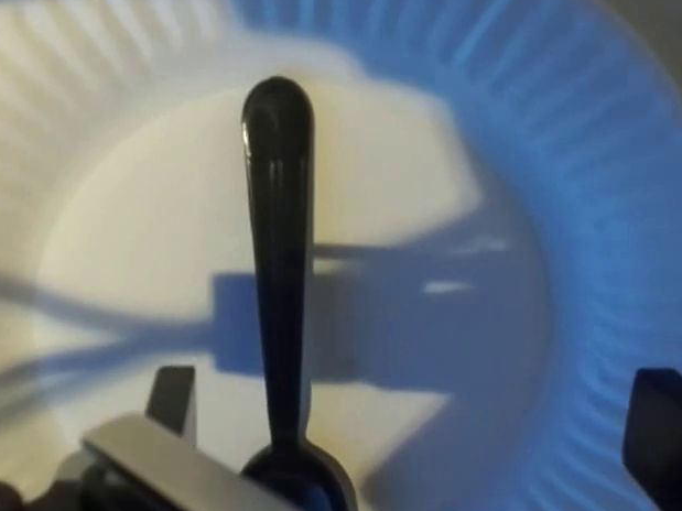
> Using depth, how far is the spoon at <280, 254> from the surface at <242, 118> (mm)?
35 mm
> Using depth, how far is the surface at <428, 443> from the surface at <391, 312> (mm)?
43 mm
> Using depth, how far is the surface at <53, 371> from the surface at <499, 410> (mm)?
125 mm
